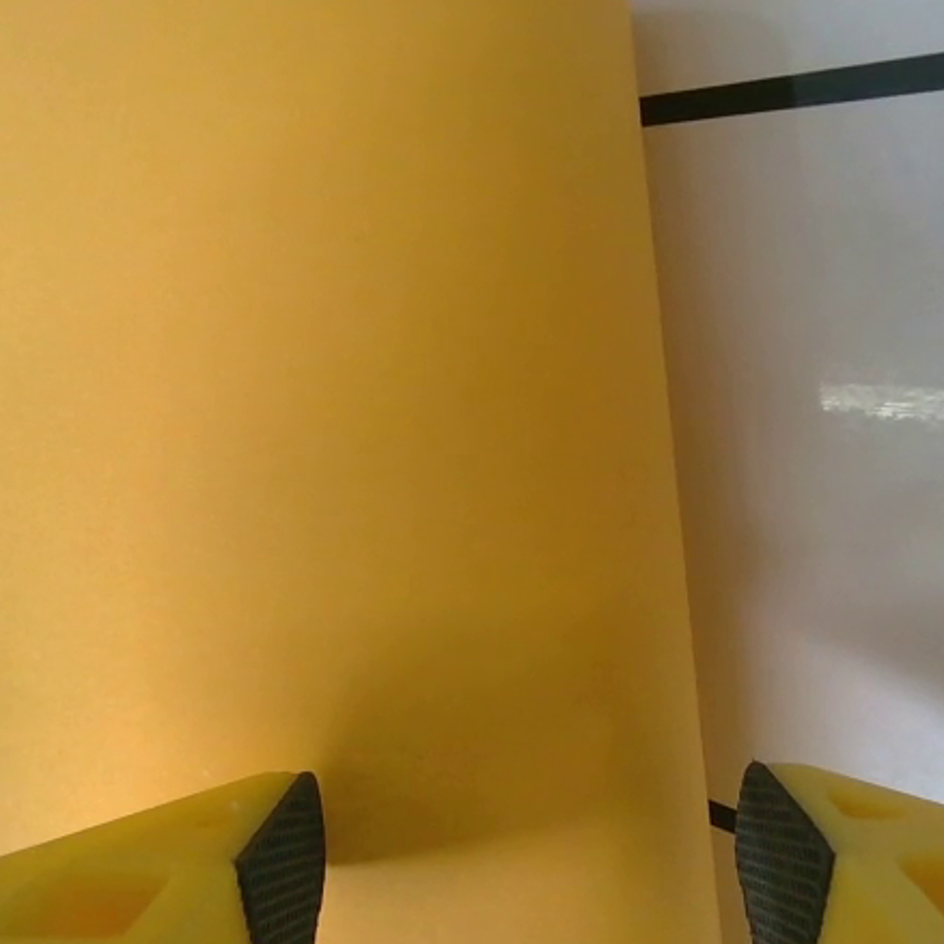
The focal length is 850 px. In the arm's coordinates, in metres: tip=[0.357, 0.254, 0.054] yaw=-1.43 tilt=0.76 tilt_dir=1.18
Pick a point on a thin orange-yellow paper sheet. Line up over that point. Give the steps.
Thin orange-yellow paper sheet: at (246, 436)
Spot straight below the gripper: (593, 775)
Offset right in the picture ≈ -0.028 m
Offset up in the picture ≈ 0.041 m
Picture right, in the arm's axes = (cos(yaw), sin(yaw)) = (cos(-1.43), sin(-1.43)) = (0.140, -0.990)
Picture up, in the arm's axes = (-sin(yaw), cos(yaw)) = (0.990, 0.140)
Move = offset right · picture right + offset up · picture up = -0.028 · (0.140, -0.990) + 0.041 · (0.990, 0.140) = (0.037, 0.033) m
Target = tip + move = (0.357, 0.254) + (0.037, 0.033) = (0.394, 0.287) m
Distance to move = √(0.037² + 0.033²) = 0.050 m
Lined up to begin with (within 0.02 m)? 0.050 ≥ 0.02, so no
